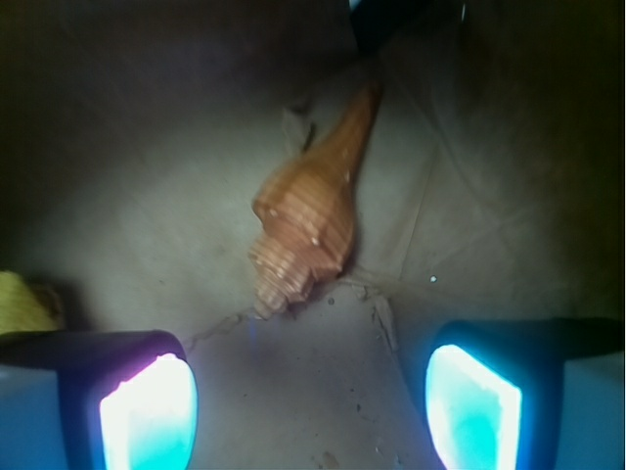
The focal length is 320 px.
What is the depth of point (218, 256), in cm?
11.6
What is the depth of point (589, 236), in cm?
9.4
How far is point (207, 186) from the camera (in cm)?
11.8
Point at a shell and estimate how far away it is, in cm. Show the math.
Location: (303, 205)
Opposite edges: (260, 189), (353, 206)
Apparent size = √((353 − 260)² + (206 − 189)²) = 95 px
Real size ≈ 2.9 cm
Depth = focal length × real size ÷ apparent size = 320 × 2.9 ÷ 95 = 9.8 cm
